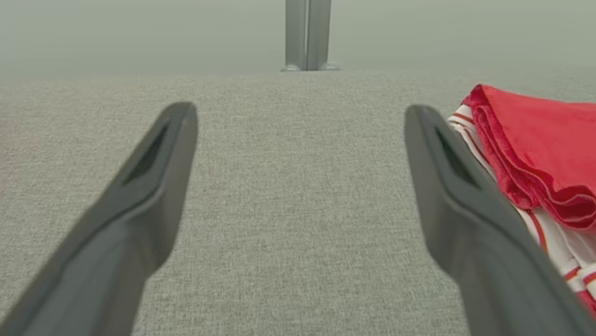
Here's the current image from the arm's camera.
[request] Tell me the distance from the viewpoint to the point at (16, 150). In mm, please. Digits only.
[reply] 384
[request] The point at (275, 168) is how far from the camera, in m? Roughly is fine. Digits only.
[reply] 0.36
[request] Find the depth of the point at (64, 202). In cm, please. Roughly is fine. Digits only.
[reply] 33
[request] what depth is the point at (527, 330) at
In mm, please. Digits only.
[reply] 68
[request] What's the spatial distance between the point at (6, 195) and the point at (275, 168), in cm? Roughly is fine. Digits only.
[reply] 18
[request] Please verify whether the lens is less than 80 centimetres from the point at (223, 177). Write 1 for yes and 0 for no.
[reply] 1
